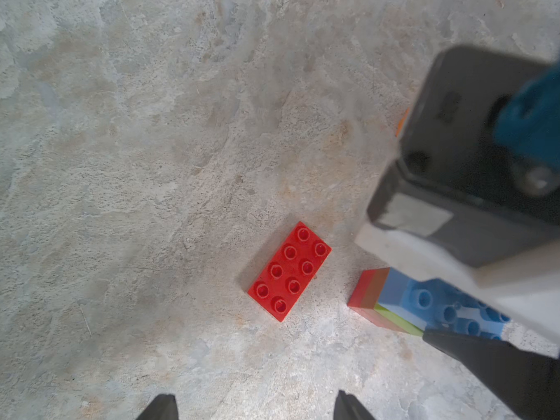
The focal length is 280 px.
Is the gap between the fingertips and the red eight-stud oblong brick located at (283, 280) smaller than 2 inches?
no
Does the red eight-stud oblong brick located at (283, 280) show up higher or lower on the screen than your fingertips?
higher
